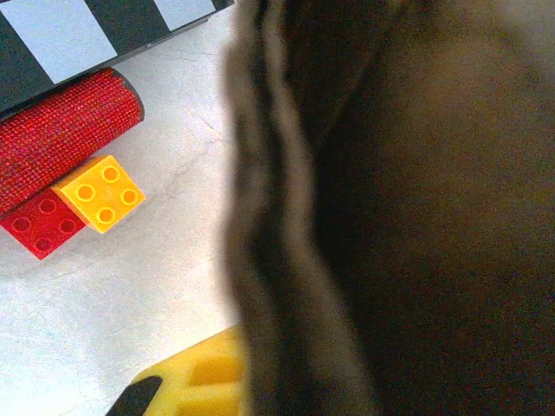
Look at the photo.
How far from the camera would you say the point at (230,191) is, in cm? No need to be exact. around 31 centimetres
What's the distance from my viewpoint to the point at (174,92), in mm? around 265 millimetres
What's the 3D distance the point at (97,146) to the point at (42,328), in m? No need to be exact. around 0.13 metres
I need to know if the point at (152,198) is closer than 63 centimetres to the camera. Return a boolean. true
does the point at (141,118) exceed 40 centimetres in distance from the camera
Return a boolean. false
